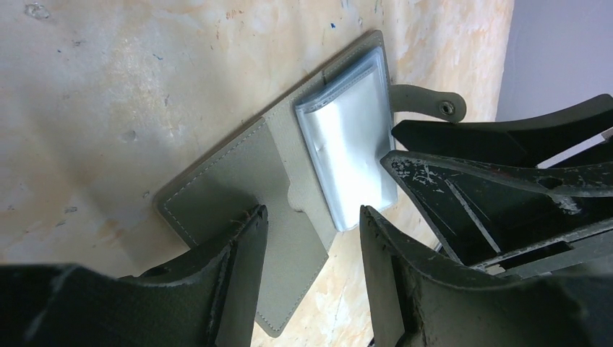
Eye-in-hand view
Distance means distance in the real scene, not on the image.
### Now find how far the point at x=469, y=212 is from the point at x=504, y=176.
That's roughly 2.9 centimeters.

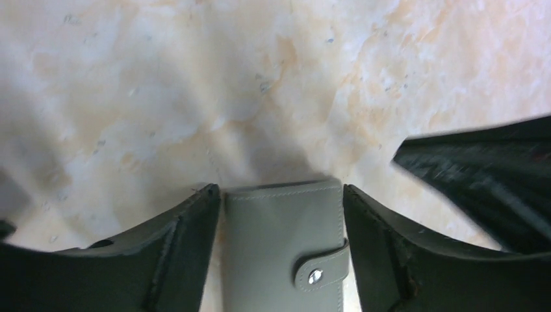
### Now find how far the point at x=418, y=132 is from the point at x=23, y=260.
That's roughly 24.6 centimeters.

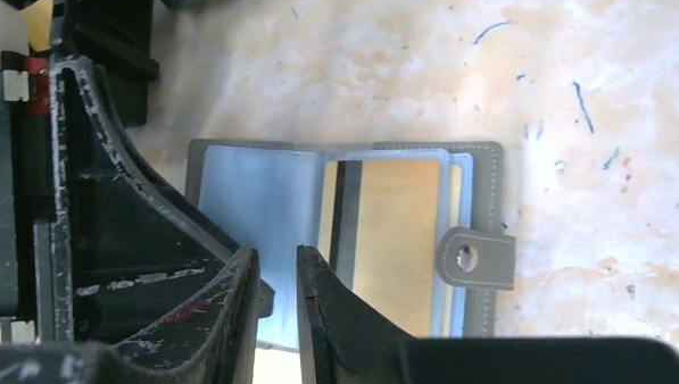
### Now find how far the point at x=284, y=105 is from the point at x=80, y=82.
That's roughly 13.1 centimeters.

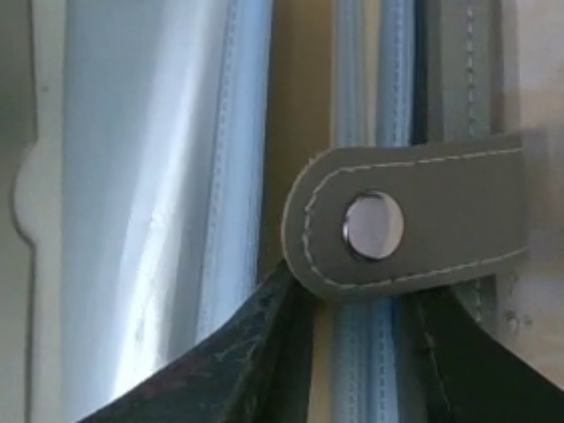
### Now find how far the point at x=79, y=397 is from the point at x=243, y=237.
That's roughly 4.9 centimeters.

